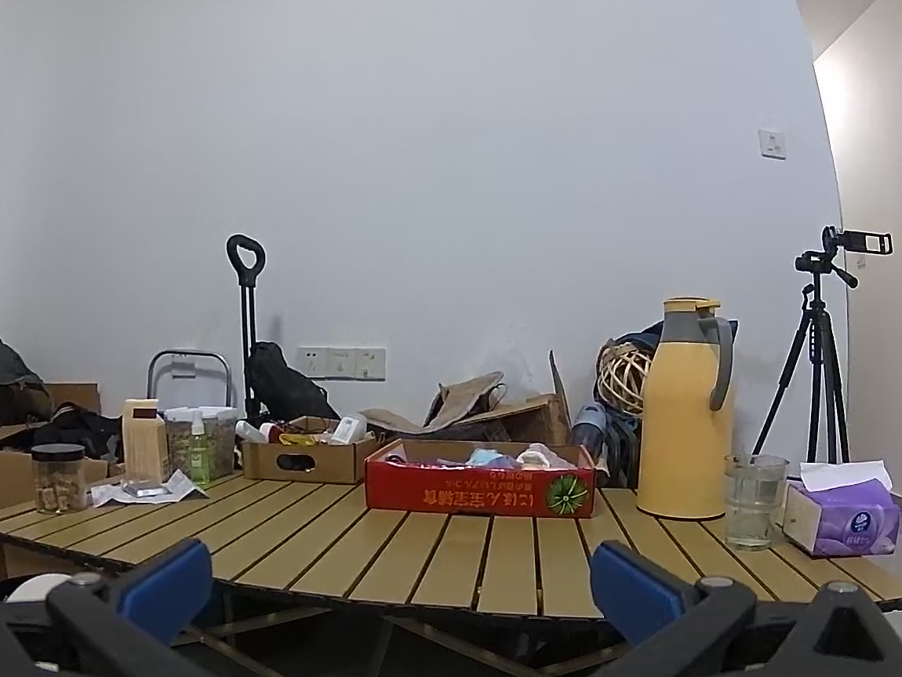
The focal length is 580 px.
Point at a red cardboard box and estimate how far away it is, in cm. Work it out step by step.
Position in the image: (395, 483)
Edge pixels: (365, 472), (595, 483)
Size in pixels = √((595 - 365)² + (483 - 472)²) = 230 px
Actual size ≈ 32.7 cm
Depth = focal length · actual size / size in pixels = 580 · 32.7 / 230 = 82.5 cm
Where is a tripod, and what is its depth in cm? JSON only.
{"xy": [814, 331], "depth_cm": 114.4}
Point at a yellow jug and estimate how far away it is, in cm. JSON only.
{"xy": [687, 402], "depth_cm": 73.6}
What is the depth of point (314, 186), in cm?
161.4
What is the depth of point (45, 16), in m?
1.72
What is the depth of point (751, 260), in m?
1.41
